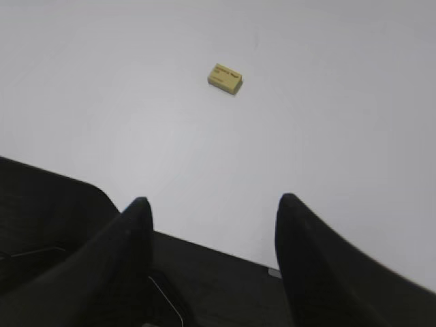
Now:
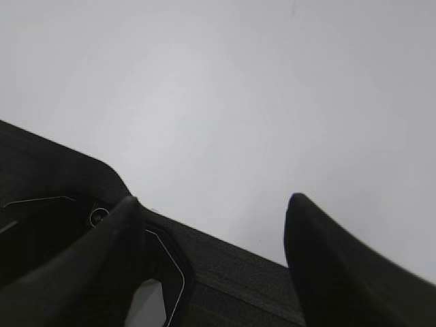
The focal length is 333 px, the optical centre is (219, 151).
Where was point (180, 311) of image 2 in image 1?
out of view
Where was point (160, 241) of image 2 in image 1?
[156, 284]
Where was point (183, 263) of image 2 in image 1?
[181, 307]
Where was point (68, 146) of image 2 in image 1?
[57, 170]
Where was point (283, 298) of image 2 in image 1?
out of view
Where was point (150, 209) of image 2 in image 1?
hidden
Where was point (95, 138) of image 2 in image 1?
[83, 161]
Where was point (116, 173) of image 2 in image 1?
[103, 191]
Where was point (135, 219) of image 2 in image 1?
on the gripper
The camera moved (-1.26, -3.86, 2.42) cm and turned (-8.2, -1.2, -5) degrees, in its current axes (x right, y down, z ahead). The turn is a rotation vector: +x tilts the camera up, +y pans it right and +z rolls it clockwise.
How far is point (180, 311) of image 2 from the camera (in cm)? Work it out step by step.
Same point in image 1: out of view, so can't triangulate
Estimated depth: about 86.4 cm
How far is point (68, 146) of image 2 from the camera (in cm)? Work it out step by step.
Same point in image 1: (57, 170)
Lens distortion: small
Without the rotation = (57, 170) rotated by (8.2, 1.2, 5) degrees = (66, 108)
Shift in y = 108 - 146 = -38 px
Pixels from centre = 108 - 151 = -43 px
Depth = (focal length * move down - pixels from centre * move ahead) / shift = (333 * (-3.86) - (-43) * 2.42) / (-38) = (-1285.38 - (-104.06)) / (-38) = -1181.32 / (-38) = 31.1 cm
